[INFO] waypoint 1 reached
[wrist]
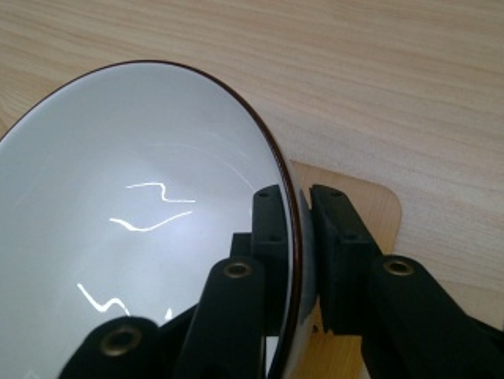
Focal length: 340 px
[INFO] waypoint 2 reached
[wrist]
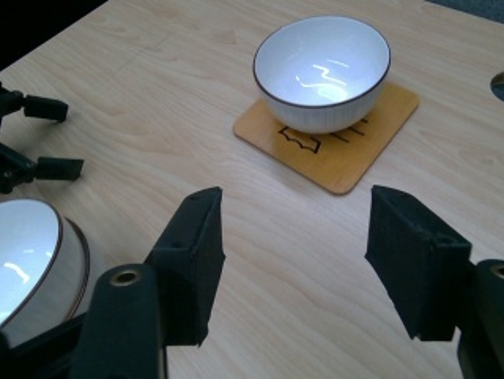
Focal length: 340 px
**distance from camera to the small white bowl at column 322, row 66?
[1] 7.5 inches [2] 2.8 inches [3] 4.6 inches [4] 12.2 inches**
4

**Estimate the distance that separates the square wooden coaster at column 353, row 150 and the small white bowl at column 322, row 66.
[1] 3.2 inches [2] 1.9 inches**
1

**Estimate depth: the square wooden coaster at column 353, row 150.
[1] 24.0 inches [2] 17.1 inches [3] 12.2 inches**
3

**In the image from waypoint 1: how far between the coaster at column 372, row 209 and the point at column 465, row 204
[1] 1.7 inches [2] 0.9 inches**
1

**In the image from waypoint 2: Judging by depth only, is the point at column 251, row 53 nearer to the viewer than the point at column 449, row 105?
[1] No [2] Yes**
1

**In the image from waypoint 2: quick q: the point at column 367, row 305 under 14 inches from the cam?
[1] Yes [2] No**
1

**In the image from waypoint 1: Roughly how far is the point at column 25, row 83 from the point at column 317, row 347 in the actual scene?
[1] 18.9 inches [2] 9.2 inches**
2

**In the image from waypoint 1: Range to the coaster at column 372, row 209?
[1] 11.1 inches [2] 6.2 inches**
2

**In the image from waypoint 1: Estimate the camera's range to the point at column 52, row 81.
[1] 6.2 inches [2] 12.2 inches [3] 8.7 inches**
3

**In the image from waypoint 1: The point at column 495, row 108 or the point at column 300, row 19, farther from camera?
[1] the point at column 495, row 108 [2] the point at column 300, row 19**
2

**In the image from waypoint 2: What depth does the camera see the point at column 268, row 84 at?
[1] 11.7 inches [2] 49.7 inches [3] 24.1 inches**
1

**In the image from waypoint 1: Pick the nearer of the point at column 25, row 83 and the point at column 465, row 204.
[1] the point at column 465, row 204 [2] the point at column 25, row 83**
1

